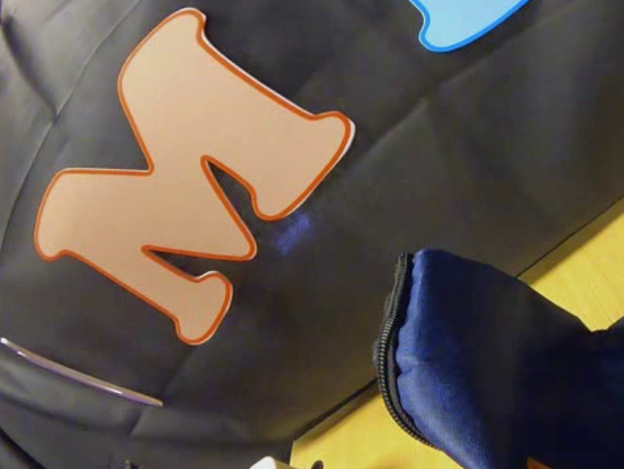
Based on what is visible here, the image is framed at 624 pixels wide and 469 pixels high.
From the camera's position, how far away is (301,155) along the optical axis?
46.6 centimetres

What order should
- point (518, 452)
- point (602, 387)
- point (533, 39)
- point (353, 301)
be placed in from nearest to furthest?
1. point (518, 452)
2. point (602, 387)
3. point (533, 39)
4. point (353, 301)

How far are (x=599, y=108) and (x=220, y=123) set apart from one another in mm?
443

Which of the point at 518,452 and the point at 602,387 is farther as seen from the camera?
the point at 602,387

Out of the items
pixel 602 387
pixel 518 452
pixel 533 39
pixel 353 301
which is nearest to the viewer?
pixel 518 452

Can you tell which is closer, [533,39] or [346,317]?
[533,39]

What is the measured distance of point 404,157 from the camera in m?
0.456

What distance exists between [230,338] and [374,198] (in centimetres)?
29.0

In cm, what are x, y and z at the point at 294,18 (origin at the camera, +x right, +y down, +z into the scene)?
(-5.0, -26.5, 41.7)

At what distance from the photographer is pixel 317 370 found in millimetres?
589

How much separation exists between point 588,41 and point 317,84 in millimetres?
312

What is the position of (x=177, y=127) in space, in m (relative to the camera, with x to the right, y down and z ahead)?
(-0.169, -0.136, 0.458)

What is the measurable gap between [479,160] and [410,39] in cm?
17.9

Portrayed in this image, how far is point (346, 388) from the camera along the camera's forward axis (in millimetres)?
606

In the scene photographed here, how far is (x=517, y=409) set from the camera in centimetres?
13.4

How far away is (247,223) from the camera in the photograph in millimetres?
497

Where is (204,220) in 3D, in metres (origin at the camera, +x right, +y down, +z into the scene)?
(-0.132, -0.021, 0.494)

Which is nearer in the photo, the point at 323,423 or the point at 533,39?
the point at 533,39

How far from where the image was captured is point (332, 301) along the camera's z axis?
1.758ft

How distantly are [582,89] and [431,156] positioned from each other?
0.669 feet

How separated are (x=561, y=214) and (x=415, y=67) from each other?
0.278m

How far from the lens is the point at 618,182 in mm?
428

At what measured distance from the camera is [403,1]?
0.395 metres
